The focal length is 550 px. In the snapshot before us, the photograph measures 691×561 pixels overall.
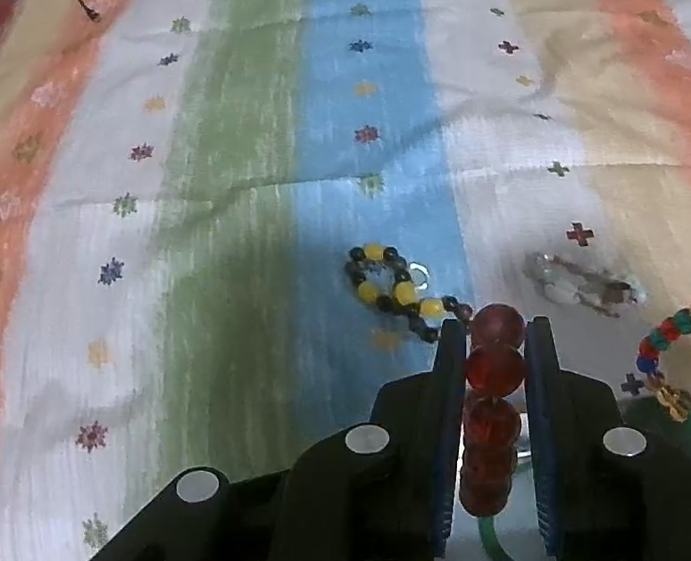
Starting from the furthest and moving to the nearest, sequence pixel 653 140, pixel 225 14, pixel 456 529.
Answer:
pixel 225 14 → pixel 653 140 → pixel 456 529

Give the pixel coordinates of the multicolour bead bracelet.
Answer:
(689, 365)

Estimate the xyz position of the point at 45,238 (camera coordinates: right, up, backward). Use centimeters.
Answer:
(-23.9, 2.3, -38.4)

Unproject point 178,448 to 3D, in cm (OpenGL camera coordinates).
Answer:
(-10.1, -9.7, -29.9)

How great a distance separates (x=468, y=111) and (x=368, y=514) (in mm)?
398

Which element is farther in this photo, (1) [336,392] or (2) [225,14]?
(2) [225,14]

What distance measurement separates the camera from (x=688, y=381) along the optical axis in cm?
29.2

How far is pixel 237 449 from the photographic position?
29.8cm

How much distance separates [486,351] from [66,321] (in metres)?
0.324

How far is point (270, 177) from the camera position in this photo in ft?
1.327

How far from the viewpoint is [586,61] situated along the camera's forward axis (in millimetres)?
451

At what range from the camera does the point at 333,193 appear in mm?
393

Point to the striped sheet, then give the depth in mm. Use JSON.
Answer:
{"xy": [215, 114], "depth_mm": 443}

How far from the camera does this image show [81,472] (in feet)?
0.959

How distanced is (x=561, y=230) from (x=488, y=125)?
0.360ft

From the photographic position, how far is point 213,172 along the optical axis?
1.347 ft

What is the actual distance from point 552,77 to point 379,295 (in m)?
0.265

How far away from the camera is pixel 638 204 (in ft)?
1.193

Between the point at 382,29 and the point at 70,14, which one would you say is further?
the point at 70,14
